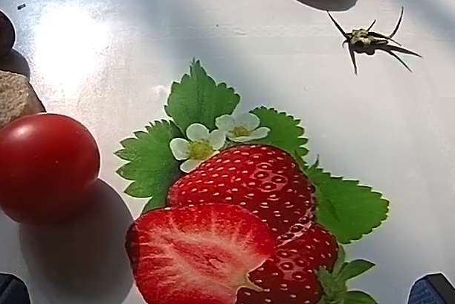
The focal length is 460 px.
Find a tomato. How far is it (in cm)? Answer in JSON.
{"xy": [41, 165], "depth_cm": 10.2}
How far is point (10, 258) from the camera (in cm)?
11.2
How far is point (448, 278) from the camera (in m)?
0.11
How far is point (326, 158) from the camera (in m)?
0.13
